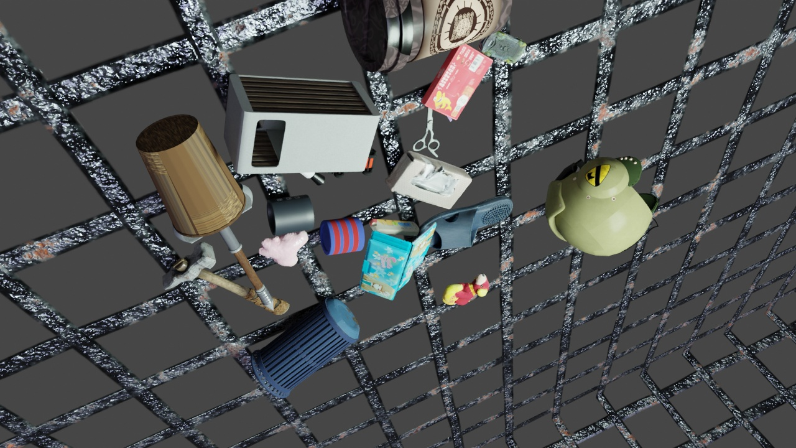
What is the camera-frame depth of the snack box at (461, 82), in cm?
108.2
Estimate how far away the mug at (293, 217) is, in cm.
114.1
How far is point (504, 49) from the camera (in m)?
1.050
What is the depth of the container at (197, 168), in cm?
94.5
